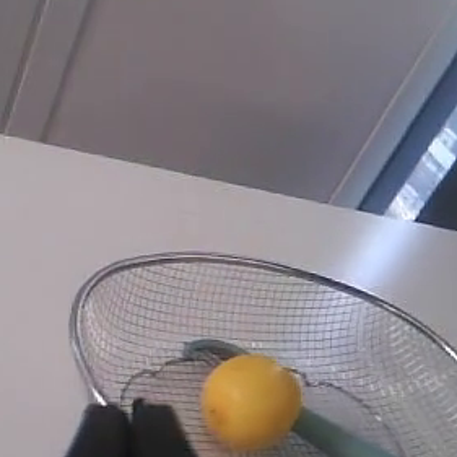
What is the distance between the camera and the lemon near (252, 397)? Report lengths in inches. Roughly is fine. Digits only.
18
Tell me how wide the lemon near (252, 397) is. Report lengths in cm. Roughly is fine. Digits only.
6
